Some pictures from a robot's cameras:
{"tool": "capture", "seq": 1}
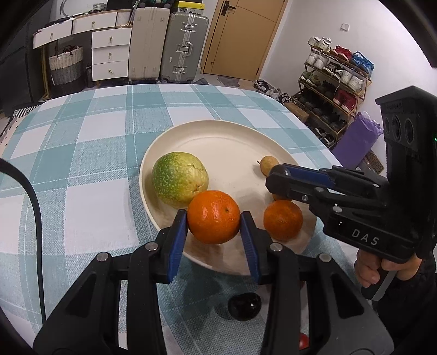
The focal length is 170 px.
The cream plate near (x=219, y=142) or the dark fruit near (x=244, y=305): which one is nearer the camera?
The dark fruit.
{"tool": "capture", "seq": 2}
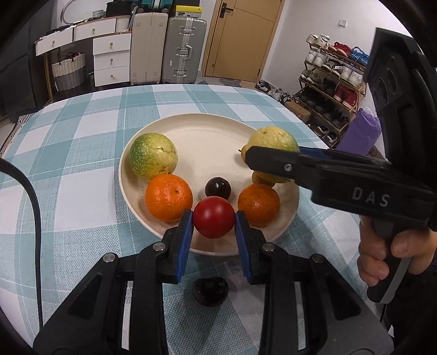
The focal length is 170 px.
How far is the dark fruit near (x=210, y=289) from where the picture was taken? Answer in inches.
4.4 inches.
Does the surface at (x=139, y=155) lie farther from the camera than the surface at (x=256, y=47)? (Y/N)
N.
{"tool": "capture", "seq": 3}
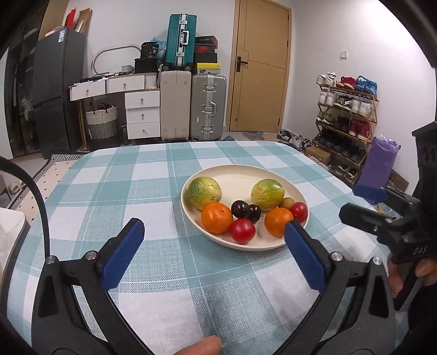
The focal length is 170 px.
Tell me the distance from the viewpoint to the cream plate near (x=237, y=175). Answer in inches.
14.9 inches.
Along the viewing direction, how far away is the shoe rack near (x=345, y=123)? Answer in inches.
57.3 inches.
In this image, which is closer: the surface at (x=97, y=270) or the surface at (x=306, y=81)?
The surface at (x=97, y=270).
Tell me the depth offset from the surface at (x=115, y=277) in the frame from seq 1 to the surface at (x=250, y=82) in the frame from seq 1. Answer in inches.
100.7 inches.
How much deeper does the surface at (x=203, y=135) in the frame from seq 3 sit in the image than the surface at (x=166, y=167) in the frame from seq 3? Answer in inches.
57.2 inches.
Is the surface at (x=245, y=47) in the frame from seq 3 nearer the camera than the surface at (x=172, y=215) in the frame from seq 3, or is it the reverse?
The surface at (x=172, y=215) in the frame from seq 3.
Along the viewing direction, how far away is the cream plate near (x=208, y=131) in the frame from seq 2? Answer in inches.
11.0 inches.
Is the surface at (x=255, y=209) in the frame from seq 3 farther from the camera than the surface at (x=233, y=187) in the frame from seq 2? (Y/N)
Y.
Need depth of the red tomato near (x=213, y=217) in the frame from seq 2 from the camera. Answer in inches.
4.4 inches.
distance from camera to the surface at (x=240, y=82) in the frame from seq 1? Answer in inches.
94.2 inches.
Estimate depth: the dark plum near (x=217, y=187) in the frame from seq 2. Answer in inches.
7.1 inches.
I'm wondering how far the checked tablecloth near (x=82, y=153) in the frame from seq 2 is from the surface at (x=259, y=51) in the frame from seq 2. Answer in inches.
119.7 inches.
